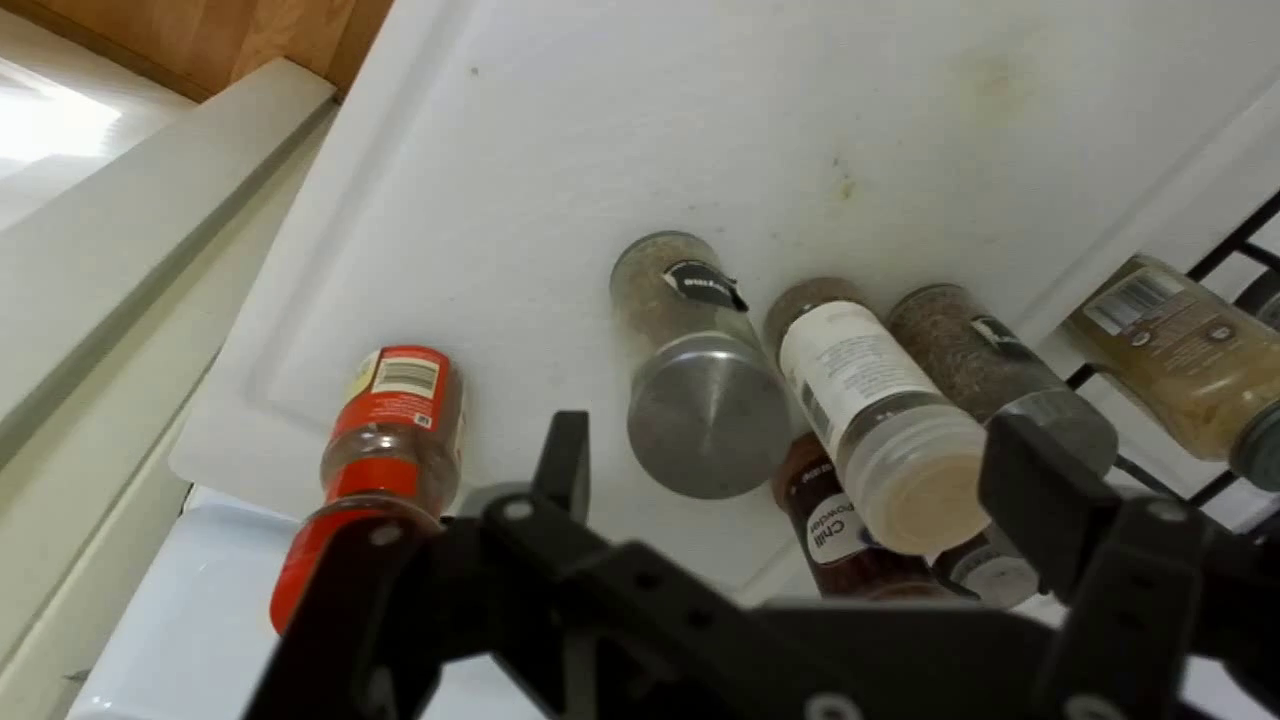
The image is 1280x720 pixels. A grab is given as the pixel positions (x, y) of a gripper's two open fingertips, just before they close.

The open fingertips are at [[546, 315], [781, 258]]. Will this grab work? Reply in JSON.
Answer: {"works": false, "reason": "slips"}

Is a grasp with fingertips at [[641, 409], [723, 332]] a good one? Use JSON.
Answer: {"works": false, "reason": "too_narrow"}

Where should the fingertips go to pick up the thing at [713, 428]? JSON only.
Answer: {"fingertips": [[586, 413], [803, 342]]}

